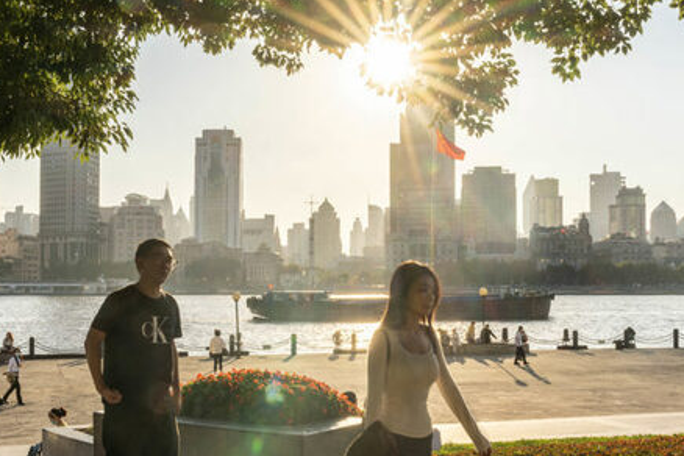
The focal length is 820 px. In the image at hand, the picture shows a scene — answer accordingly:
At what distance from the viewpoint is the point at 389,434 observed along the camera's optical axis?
4.37 meters

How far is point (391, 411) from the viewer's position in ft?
14.6

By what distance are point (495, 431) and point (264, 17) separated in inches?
388

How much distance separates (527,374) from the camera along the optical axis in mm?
28238

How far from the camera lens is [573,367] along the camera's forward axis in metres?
30.6

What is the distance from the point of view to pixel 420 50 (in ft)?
24.9

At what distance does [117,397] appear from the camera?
5144 mm

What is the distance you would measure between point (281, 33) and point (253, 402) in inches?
144

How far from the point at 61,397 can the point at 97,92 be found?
1513cm

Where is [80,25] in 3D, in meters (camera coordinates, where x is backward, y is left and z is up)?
(-7.94, 2.53, 1.95)

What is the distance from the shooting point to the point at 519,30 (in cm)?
761

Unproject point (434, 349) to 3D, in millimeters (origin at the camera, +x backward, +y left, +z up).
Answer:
(-4613, -521, -681)

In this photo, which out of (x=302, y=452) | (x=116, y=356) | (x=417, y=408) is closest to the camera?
(x=417, y=408)

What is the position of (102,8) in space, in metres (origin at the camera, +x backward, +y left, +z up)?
(-7.84, 2.29, 2.09)

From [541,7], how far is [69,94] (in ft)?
15.5

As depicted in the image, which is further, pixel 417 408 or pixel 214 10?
pixel 214 10

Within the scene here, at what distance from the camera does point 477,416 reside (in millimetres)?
18075

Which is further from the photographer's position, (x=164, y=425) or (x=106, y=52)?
(x=106, y=52)

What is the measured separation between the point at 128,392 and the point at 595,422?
12.6m

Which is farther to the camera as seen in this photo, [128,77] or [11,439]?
[11,439]

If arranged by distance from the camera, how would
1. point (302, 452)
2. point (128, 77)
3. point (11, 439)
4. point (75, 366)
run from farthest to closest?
point (75, 366) → point (11, 439) → point (128, 77) → point (302, 452)

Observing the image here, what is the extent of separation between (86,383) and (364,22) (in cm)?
2016

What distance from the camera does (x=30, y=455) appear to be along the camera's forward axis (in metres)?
11.0
